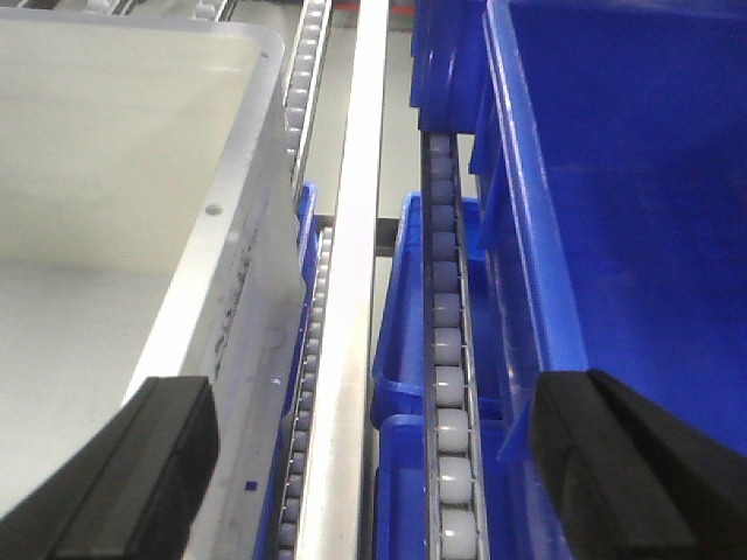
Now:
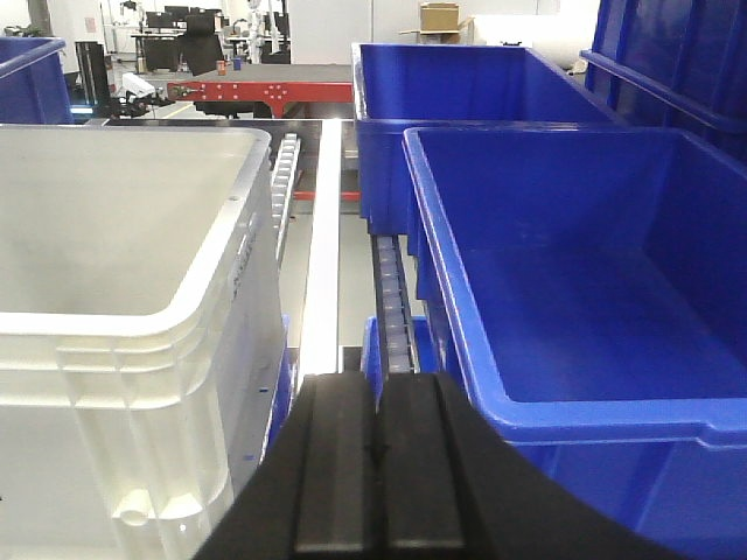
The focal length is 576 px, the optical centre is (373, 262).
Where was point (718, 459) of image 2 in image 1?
out of view
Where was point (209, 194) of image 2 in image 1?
[201, 118]
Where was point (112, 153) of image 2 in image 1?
[56, 51]
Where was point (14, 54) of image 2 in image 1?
out of view
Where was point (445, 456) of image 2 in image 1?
on the gripper
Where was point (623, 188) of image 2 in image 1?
out of view
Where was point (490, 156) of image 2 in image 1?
[605, 48]
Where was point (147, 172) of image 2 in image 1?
[110, 80]
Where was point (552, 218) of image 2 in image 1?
[669, 134]
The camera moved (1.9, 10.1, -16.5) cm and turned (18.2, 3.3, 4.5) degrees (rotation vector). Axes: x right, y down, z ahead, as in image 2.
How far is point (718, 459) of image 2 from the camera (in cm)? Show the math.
Same point in image 1: out of view, so can't triangulate
Depth by eye: about 33.0 cm
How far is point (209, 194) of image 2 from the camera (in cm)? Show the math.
Same point in image 1: (201, 118)
Lens distortion: small
Without the rotation = (201, 118) rotated by (-18.2, -3.3, -4.5) degrees = (165, 318)
Disparity in y = 318 - 194 = 124 px
Pixels from centre = 318 - 262 = 56 px
Depth = (focal length * move down - pixels from centre * move ahead) / disparity = (576 * 10.1 - 56 * (-16.5)) / 124 = (5817.6 - (-924)) / 124 = 6741.6 / 124 = 54.4 cm
